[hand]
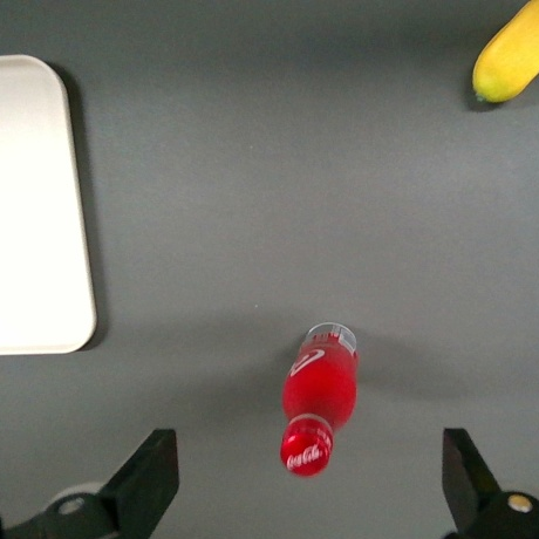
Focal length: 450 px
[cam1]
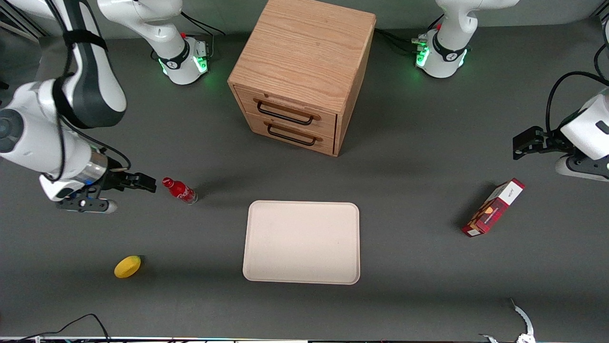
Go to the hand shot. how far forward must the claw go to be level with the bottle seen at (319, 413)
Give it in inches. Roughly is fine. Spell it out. Five inches
